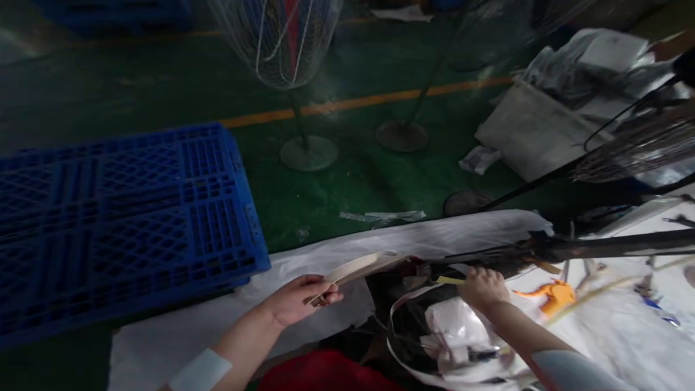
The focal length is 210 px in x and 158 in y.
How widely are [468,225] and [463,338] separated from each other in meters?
0.843

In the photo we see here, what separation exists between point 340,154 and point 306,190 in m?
0.430

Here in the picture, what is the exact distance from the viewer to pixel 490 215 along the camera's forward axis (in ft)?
3.732

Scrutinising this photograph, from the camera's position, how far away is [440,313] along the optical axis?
0.436m

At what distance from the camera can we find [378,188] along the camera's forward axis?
138.9cm

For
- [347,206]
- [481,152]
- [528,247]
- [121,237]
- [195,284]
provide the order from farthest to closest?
[481,152], [347,206], [121,237], [195,284], [528,247]

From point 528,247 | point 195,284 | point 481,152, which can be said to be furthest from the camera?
point 481,152

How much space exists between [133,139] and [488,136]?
2090 mm

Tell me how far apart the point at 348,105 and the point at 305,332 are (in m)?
1.908

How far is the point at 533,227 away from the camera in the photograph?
1.060 meters

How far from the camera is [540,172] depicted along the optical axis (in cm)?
120.7

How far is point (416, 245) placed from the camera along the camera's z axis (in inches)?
40.69

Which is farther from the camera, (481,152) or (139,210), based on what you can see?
(481,152)

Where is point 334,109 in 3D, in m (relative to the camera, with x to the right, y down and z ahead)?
(-0.093, -0.878, 1.668)

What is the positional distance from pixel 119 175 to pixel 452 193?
1741 millimetres

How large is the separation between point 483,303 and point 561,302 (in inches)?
10.64

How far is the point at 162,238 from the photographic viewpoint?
84.4 cm

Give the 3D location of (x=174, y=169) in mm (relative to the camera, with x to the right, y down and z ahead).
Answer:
(-738, -143, 966)

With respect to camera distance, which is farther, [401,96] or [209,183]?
[401,96]

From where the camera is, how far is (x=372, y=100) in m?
1.606

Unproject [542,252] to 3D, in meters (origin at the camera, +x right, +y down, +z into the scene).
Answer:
(0.493, 0.190, 0.484)

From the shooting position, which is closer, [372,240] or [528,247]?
[528,247]

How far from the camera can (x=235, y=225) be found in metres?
0.860
